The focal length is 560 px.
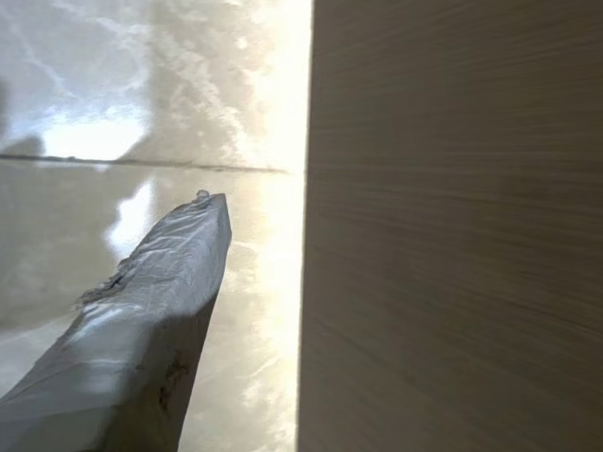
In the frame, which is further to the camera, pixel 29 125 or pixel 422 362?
pixel 29 125

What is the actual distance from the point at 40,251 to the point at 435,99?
1.261ft

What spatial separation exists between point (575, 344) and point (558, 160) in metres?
0.062

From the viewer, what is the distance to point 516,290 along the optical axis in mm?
198

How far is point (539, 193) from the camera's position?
0.187 m

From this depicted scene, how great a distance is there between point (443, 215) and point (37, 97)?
38.5 centimetres

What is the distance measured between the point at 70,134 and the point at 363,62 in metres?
0.301

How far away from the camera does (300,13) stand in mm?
565

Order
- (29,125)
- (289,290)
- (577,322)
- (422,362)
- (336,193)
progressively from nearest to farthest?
(577,322) < (422,362) < (336,193) < (29,125) < (289,290)

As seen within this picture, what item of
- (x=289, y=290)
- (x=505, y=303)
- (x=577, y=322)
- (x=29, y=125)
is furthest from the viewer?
(x=289, y=290)

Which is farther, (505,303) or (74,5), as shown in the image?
(74,5)

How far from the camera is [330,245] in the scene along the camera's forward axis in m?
0.336

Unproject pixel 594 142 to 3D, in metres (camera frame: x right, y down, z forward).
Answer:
(0.092, -0.027, 0.166)

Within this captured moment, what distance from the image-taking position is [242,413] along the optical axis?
22.77 inches

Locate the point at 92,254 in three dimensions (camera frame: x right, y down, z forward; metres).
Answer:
(-0.176, 0.026, 0.517)

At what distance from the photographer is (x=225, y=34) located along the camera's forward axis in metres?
0.541

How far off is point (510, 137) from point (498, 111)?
12mm

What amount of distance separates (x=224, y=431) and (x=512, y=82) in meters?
0.480

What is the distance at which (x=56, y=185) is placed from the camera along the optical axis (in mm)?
503

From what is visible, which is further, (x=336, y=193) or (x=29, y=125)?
(x=29, y=125)

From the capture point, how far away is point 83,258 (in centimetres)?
51.5

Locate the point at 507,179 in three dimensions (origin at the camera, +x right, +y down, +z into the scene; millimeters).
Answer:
(77, -18, 201)

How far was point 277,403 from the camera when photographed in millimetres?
591
